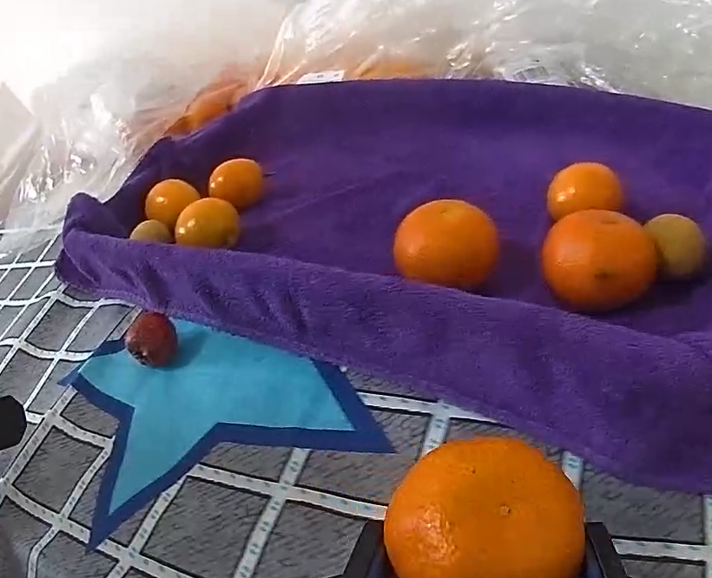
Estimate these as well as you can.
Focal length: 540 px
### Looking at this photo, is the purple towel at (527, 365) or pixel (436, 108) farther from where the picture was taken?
pixel (436, 108)

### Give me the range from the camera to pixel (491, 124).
0.314 m

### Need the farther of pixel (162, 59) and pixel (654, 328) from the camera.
pixel (162, 59)

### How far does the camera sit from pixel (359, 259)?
0.237 m

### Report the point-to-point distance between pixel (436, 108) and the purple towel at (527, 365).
0.237 m

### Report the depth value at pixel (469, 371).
0.154 m

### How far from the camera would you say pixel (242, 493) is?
0.160 m

